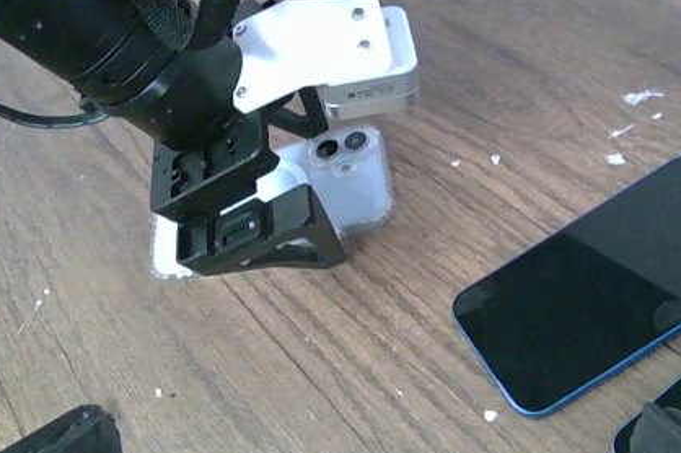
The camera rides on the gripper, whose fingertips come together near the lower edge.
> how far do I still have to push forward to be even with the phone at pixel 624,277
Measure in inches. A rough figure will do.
7 inches
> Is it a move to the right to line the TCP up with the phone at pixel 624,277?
Yes
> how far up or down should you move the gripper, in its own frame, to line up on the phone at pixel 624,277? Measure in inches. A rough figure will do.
3 inches down
